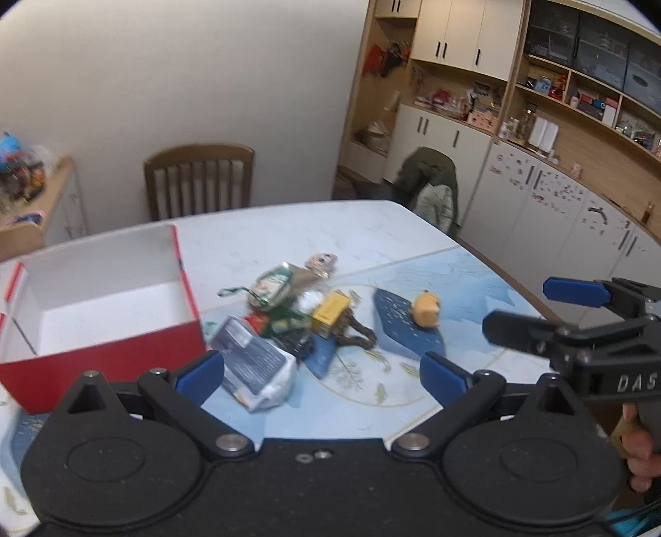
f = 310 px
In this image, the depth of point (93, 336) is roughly 0.3 m.
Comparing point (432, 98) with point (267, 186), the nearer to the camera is point (267, 186).
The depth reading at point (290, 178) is 1.5 m.
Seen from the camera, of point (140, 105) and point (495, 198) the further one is point (495, 198).
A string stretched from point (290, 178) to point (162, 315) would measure 1.2 m.
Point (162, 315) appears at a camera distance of 0.4 m.
